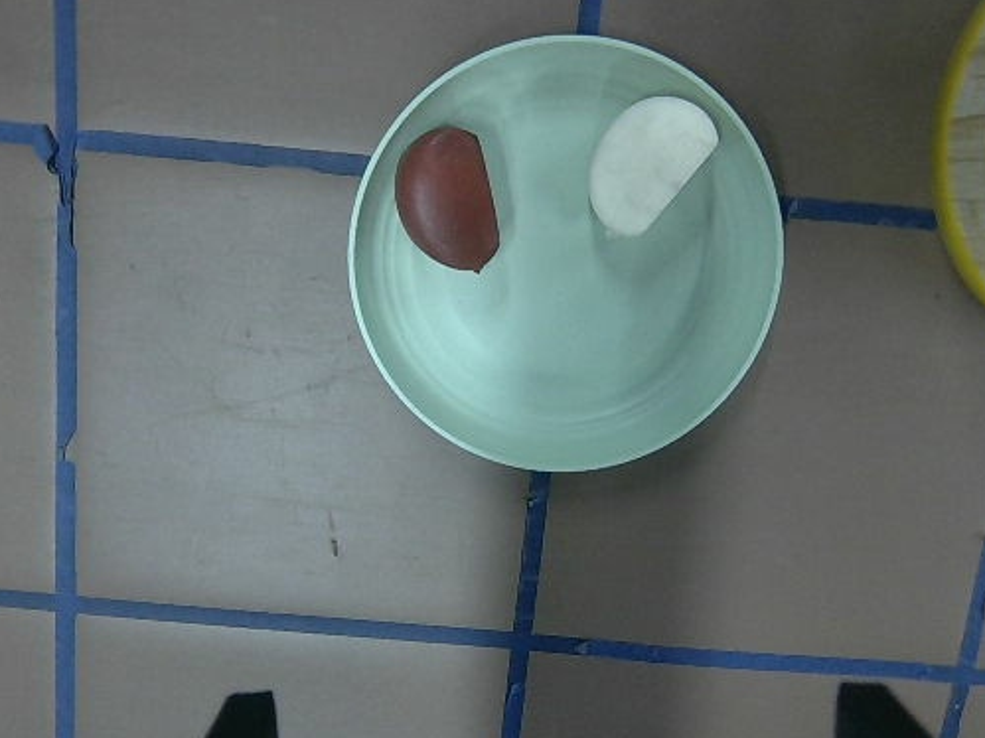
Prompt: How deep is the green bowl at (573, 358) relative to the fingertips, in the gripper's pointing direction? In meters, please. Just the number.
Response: 0.299

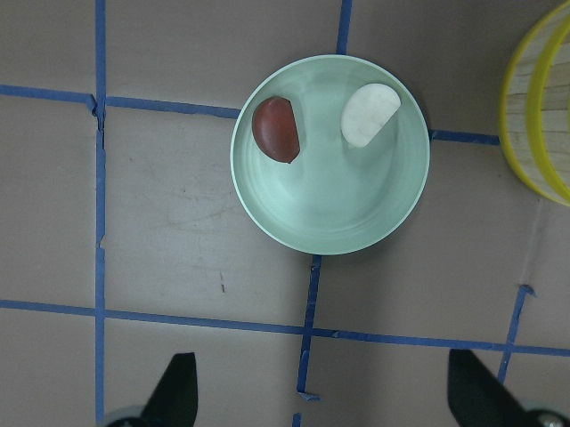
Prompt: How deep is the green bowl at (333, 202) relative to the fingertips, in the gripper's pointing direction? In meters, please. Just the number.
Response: 0.292

